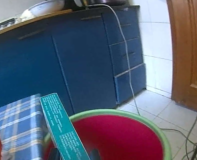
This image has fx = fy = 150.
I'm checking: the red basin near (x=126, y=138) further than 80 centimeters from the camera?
No.
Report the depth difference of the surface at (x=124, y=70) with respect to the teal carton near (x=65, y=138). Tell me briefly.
108.0 centimeters behind.
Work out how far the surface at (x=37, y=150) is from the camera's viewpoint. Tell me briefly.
Around 22.7 centimeters.
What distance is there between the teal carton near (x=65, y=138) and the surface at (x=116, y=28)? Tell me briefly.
Around 104.0 centimeters.
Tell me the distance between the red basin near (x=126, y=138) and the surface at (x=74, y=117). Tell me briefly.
13.4 centimeters or so.
